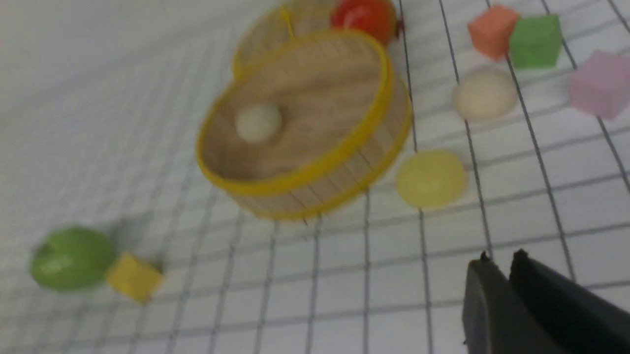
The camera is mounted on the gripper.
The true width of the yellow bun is 2 inches.
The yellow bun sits 14 inches from the camera.
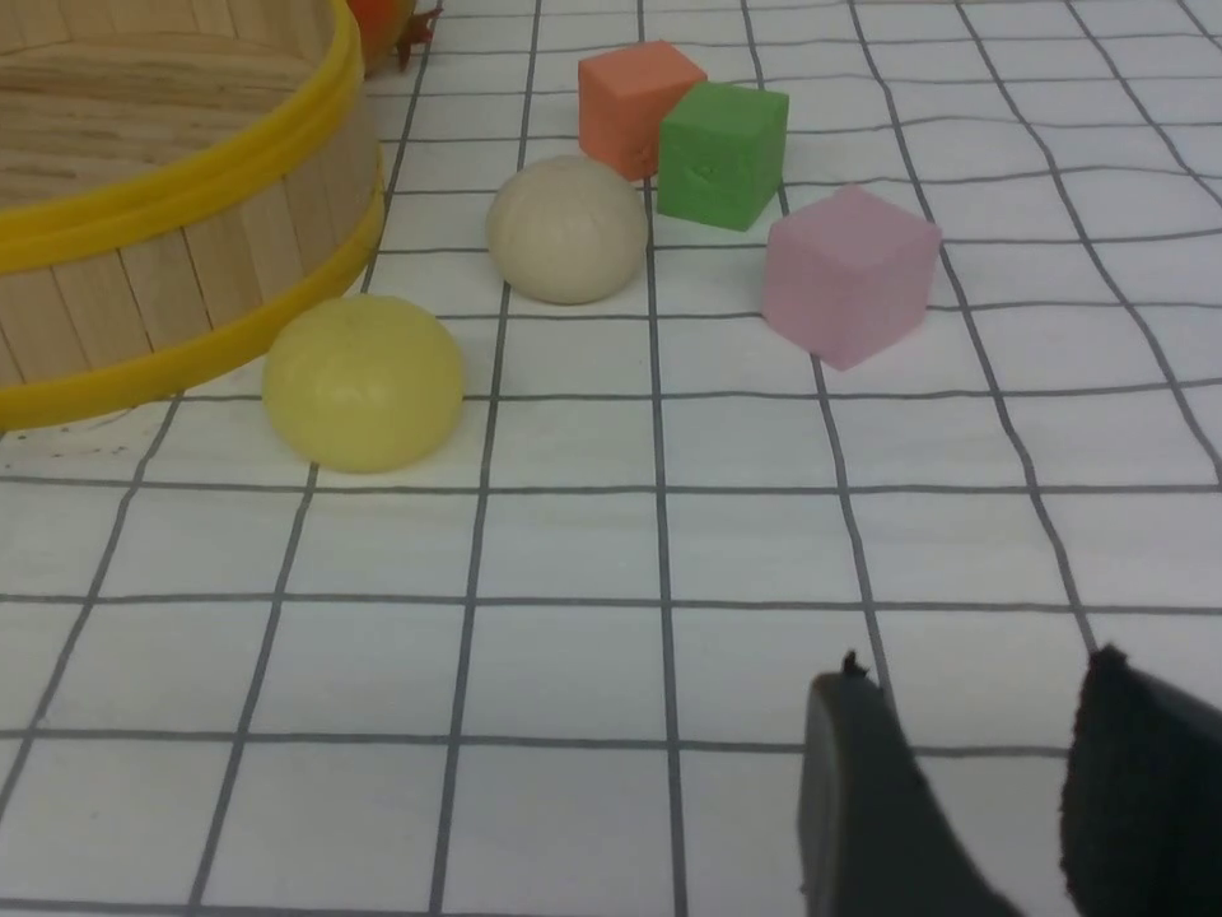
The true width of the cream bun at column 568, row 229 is 2 inches.
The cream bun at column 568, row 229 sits 14 inches from the camera.
